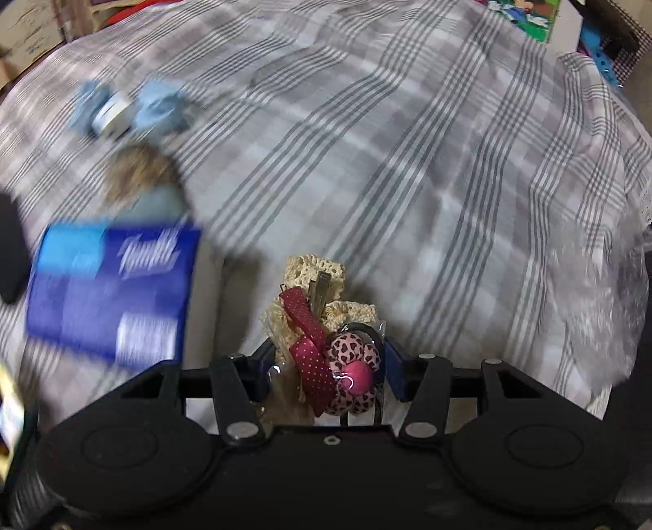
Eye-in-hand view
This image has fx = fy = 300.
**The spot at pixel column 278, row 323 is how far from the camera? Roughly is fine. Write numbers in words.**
Thirteen centimetres

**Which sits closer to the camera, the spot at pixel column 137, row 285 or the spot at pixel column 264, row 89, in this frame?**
The spot at pixel column 137, row 285

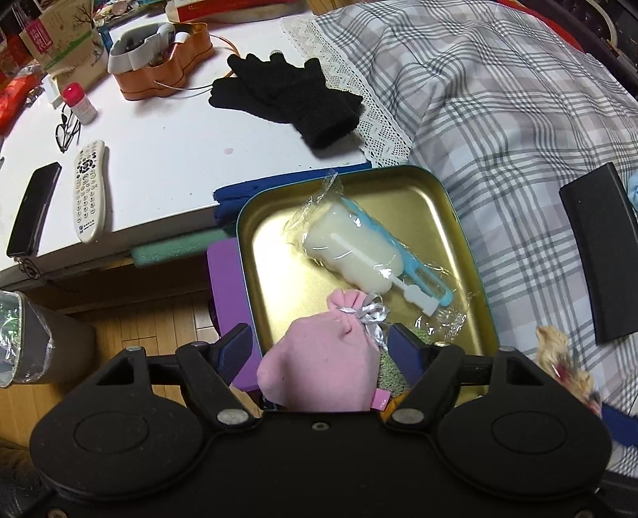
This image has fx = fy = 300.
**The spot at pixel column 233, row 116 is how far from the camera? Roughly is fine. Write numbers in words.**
Thirty-five centimetres

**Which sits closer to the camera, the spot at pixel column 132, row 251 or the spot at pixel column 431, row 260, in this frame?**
The spot at pixel column 431, row 260

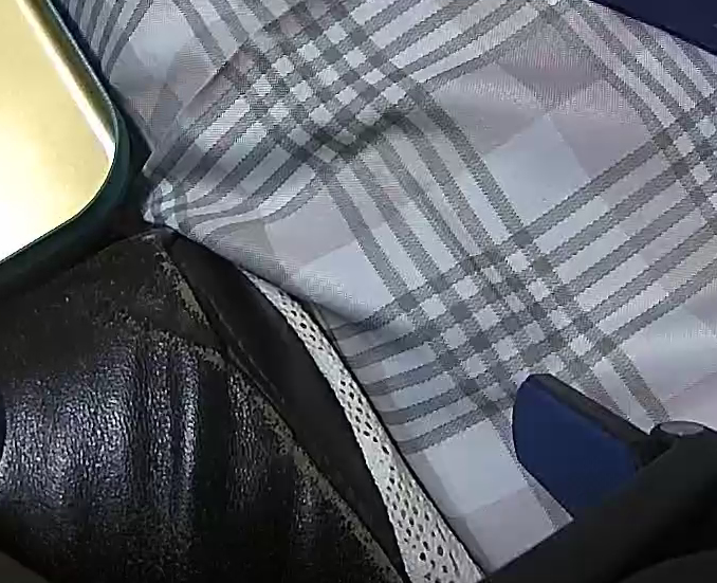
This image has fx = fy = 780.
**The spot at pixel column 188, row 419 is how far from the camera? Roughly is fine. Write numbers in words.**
Twenty-two centimetres

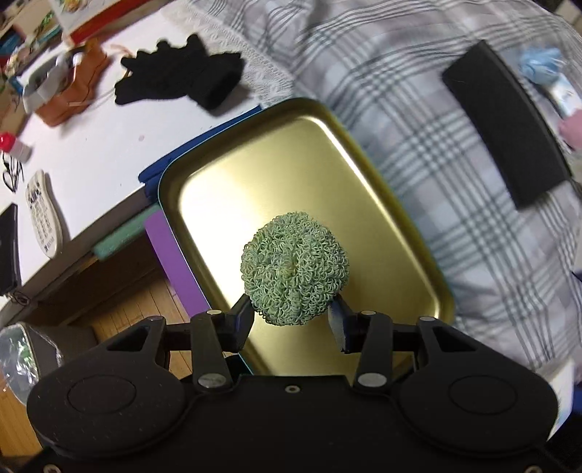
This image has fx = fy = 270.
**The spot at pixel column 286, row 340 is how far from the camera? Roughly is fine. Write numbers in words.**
Twenty-five centimetres

